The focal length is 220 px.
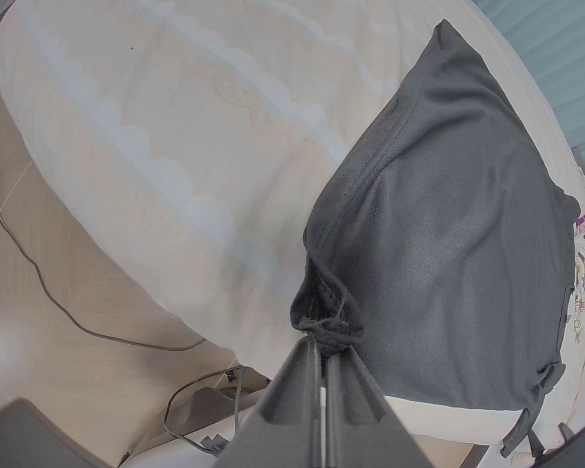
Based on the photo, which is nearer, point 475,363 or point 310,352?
point 310,352

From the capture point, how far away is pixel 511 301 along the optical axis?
15.1cm

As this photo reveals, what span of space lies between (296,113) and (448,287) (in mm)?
150

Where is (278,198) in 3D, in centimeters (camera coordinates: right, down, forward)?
(-0.7, -1.8, 11.0)

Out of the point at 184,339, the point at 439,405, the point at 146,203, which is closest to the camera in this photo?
the point at 146,203

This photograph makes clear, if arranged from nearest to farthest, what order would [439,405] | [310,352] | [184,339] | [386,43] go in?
[310,352], [439,405], [386,43], [184,339]

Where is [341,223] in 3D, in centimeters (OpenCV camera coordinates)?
(2.6, -0.6, 11.4)

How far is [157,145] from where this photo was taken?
0.318 ft

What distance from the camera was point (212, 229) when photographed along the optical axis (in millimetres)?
102

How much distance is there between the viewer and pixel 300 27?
0.13m

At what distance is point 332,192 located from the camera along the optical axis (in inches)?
4.50

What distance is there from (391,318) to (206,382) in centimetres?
53.9

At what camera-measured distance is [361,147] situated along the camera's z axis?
0.12 metres

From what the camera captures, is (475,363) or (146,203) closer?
(146,203)

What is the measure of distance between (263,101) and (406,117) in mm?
98

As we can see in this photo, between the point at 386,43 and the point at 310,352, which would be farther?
the point at 386,43

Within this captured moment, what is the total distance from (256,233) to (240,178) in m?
0.03

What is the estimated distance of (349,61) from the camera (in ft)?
0.44

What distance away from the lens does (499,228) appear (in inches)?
6.12

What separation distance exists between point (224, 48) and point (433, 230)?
18.1cm

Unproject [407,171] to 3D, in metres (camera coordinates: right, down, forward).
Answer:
(0.073, -0.040, 0.125)

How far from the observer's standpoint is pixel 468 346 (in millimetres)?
125

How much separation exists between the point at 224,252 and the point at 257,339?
4.9cm
